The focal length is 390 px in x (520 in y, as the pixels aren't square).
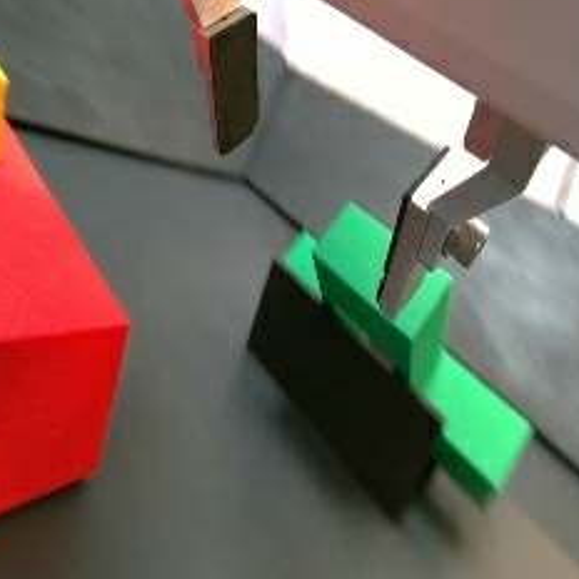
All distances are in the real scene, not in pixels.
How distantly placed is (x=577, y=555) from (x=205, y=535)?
242mm

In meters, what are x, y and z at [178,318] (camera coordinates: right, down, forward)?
(-0.070, 0.013, 0.245)

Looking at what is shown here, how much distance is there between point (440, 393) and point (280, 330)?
9.4 centimetres

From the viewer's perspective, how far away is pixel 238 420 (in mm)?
201

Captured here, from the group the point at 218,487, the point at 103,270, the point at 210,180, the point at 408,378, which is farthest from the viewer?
the point at 210,180

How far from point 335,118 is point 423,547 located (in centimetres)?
50.5

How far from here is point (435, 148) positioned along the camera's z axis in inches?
21.03

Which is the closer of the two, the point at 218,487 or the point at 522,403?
the point at 218,487

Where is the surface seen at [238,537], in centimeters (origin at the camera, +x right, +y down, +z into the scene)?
(-2.0, 7.2, 15.2)

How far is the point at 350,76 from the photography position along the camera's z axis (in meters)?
0.686

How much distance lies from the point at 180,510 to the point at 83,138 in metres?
0.356

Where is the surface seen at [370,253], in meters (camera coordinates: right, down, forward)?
(0.039, -0.013, 0.190)

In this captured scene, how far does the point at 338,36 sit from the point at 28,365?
2.353 feet

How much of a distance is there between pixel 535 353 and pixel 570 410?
48mm

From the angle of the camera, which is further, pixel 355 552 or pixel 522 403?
pixel 522 403

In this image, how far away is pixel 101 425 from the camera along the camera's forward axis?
0.430 ft

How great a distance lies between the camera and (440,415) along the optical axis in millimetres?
184

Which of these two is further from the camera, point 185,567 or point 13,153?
point 13,153

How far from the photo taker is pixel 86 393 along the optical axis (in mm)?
121

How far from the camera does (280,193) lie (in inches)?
21.84

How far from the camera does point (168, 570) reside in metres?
0.131

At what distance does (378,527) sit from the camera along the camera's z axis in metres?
0.190

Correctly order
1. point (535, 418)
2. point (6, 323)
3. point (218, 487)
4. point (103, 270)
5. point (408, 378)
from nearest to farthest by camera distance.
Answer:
point (6, 323), point (218, 487), point (408, 378), point (103, 270), point (535, 418)
